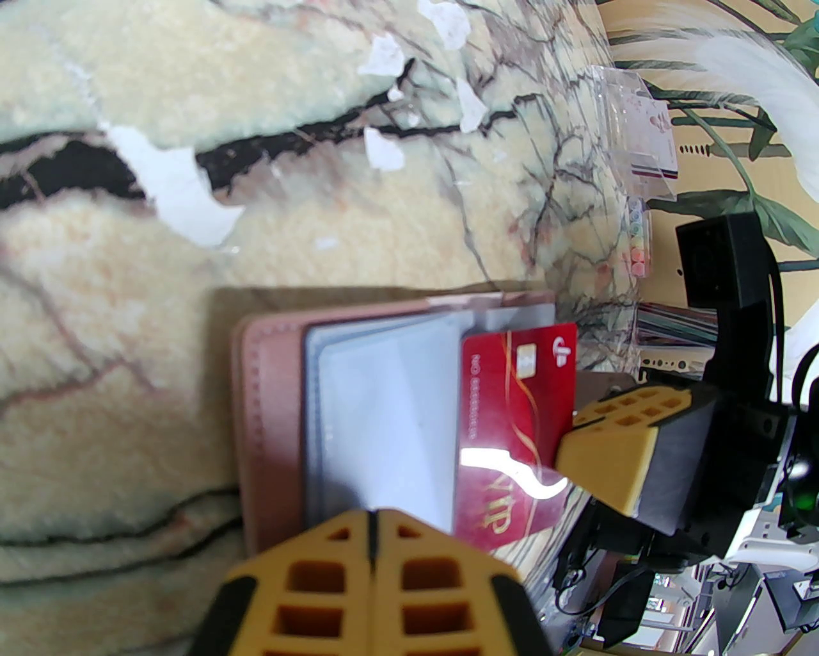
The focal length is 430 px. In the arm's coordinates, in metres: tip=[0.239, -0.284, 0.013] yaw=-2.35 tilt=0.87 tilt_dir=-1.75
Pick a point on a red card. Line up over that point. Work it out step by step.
Red card: pixel (516, 377)
Where the gripper would land: (326, 502)
Error right in the image ≈ 0.066 m
Error up in the image ≈ 0.024 m
Image right, in the arm's axes = (cos(yaw), sin(yaw)) = (cos(-2.35), sin(-2.35)) = (-0.703, -0.711)
Image up, in the arm's axes = (-sin(yaw), cos(yaw)) = (0.711, -0.703)
Move = error right * image right + error up * image up = 0.066 * (-0.703, -0.711) + 0.024 * (0.711, -0.703) = (-0.029, -0.064) m
New position = tip + move = (0.239, -0.284) + (-0.029, -0.064) = (0.210, -0.348) m
Distance to move = sqrt((-0.029)^2 + (-0.064)^2) = 0.070 m
Lined up before moving (within 0.02 m)? 0.070 >= 0.02, so no
